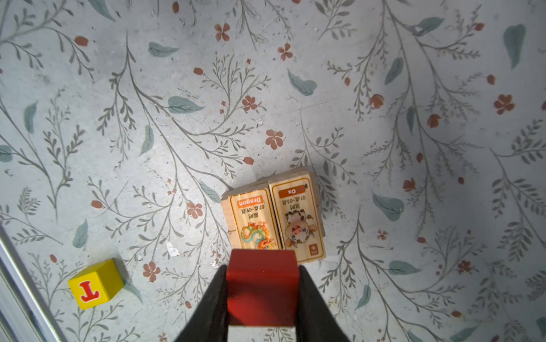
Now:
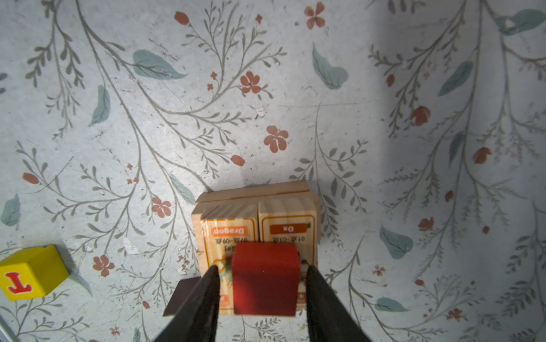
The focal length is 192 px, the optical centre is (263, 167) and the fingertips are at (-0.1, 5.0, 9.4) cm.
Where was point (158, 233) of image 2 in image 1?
[194, 233]
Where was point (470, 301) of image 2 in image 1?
[474, 251]
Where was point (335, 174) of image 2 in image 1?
[324, 157]
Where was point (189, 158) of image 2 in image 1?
[212, 165]
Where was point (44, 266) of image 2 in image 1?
[107, 276]
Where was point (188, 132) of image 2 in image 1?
[210, 146]
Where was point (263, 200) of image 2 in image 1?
[271, 181]
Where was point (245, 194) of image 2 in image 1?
[258, 182]
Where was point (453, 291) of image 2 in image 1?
[454, 243]
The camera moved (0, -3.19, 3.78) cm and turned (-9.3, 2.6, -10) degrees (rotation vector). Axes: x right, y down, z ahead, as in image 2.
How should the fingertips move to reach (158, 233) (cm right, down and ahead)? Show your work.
Match in image 1: (194, 233)
Lens distortion: small
Corrected for the turn = (194, 233) rotated by (9.3, -2.6, 10) degrees = (179, 187)
Parallax in y = 187 - 233 = -46 px
Pixels from centre = 187 - 167 = 20 px
Depth = (focal length × move down - pixels from centre × move ahead) / parallax = (192 × (-3.19) - 20 × 3.78) / (-46) = (-612.48 - 75.6) / (-46) = -688.08 / (-46) = 15.0 cm
Right of the camera ≈ -8.2 cm
Down from the camera ≈ 4.9 cm
From the fingertips = (right, down, depth) - fingertips = (-8.2, 4.9, 15.0) - (-0.1, 5.0, 9.4) = (-8.1, -0.1, 5.6) cm
Between the fingers? no
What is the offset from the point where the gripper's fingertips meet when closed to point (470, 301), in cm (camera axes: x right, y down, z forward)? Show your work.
Match in image 1: (474, 251)
Lens distortion: small
Corrected for the turn = (474, 251) rotated by (9.3, -2.6, 10) degrees = (430, 244)
Parallax in y = 244 - 301 = -57 px
Pixels from centre = 244 - 167 = 77 px
Depth = (focal length × move down - pixels from centre × move ahead) / parallax = (192 × (-3.19) - 77 × 3.78) / (-57) = (-612.48 - 291.06) / (-57) = -903.54 / (-57) = 15.9 cm
Right of the camera ≈ 17.3 cm
Down from the camera ≈ 10.4 cm
From the fingertips = (right, down, depth) - fingertips = (17.3, 10.4, 15.9) - (-0.1, 5.0, 9.4) = (17.4, 5.4, 6.5) cm
Between the fingers? no
